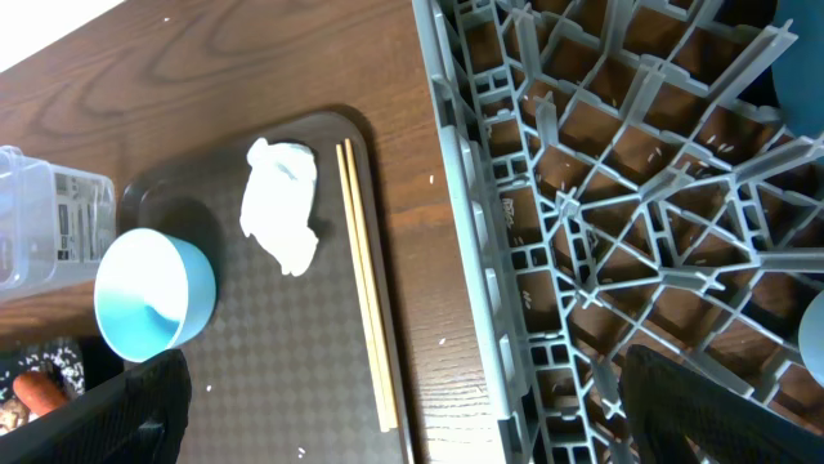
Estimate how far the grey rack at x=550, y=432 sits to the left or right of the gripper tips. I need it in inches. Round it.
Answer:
right by 4
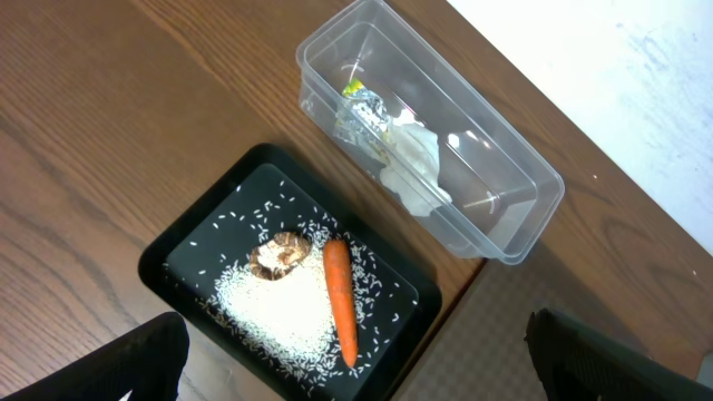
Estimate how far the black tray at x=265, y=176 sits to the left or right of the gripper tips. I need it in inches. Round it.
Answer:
left by 4
